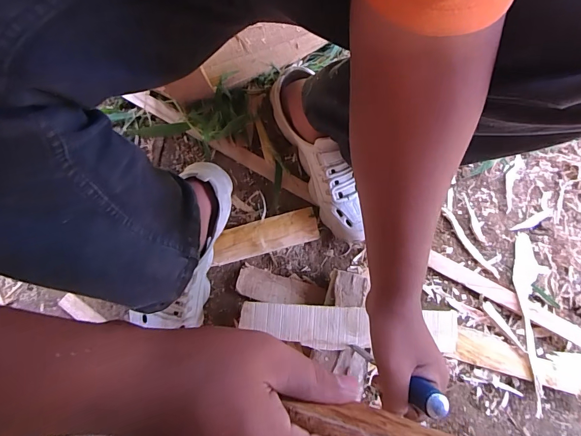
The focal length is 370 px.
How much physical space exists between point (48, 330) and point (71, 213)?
0.14m

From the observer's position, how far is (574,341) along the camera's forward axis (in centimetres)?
61.1

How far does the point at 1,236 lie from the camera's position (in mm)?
233

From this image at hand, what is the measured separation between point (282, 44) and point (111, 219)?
1.397 feet

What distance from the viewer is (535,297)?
618 mm

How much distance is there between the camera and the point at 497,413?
0.59 m

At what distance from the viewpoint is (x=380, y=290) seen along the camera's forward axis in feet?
1.20

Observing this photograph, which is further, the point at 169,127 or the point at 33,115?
the point at 169,127

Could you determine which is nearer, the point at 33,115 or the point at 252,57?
the point at 33,115

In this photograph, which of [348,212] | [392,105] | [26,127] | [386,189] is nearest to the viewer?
[26,127]

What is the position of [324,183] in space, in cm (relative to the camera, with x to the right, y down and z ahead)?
(5.0, -5.0, 54.6)

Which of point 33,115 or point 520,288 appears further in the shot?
point 520,288

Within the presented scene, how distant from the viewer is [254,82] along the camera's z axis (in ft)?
2.00

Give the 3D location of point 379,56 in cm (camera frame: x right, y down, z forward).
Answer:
(5.9, -10.6, 24.4)

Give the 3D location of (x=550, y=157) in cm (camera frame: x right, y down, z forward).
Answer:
(44.5, -10.3, 63.8)

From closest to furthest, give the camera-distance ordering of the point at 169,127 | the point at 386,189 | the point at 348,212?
1. the point at 386,189
2. the point at 348,212
3. the point at 169,127

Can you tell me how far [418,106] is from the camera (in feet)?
0.82

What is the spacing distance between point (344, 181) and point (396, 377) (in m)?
0.29

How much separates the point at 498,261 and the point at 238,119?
1.606 feet

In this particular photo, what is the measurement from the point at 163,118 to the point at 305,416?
0.54 meters

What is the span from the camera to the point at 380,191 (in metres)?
0.31

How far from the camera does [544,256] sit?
629mm

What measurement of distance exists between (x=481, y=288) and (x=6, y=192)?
0.63m
